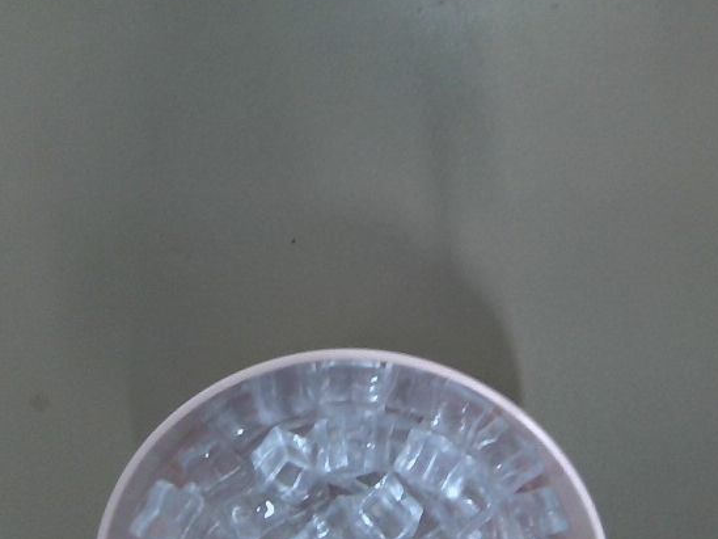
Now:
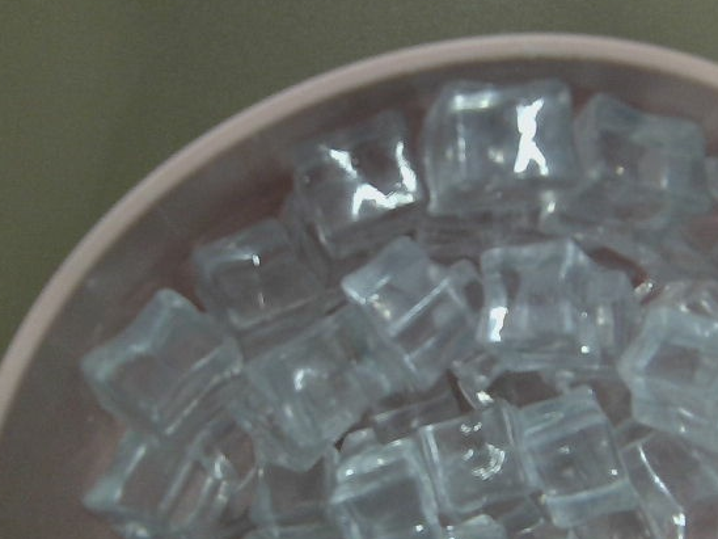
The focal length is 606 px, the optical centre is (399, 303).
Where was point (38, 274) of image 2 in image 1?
[111, 458]
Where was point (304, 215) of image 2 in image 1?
[220, 432]
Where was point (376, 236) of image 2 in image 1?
[260, 432]
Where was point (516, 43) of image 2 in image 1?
[276, 362]
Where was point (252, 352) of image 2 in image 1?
[212, 499]
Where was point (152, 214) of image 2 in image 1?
[142, 463]
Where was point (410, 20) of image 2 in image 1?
[288, 270]
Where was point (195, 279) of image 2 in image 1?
[177, 472]
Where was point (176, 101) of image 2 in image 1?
[167, 346]
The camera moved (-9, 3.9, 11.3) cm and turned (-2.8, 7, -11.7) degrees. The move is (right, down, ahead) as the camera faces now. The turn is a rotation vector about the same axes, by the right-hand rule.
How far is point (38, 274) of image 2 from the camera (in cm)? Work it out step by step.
Match in image 1: (111, 458)
Lens distortion: small
Corrected for the turn = (111, 458) rotated by (2.8, -7, 11.7) degrees = (-7, 364)
Shift in y = 364 - 274 = 90 px
Pixels from centre = 364 - 303 = 61 px
Depth = (focal length * move down - pixels from centre * move ahead) / shift = (606 * 3.9 - 61 * 11.3) / 90 = (2363.4 - 689.3) / 90 = 1674.1 / 90 = 18.6 cm
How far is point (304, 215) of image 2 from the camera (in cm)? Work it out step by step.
Match in image 1: (220, 432)
Lens distortion: small
Corrected for the turn = (220, 432) rotated by (2.8, -7, 11.7) degrees = (118, 359)
Shift in x = 118 - 304 = -186 px
Pixels from centre = 118 - 399 = -281 px
Depth = (focal length * move right - pixels from centre * move ahead) / shift = (606 * (-9) - (-281) * 11.3) / (-186) = (-5454 - (-3175.3)) / (-186) = -2278.7 / (-186) = 12.3 cm
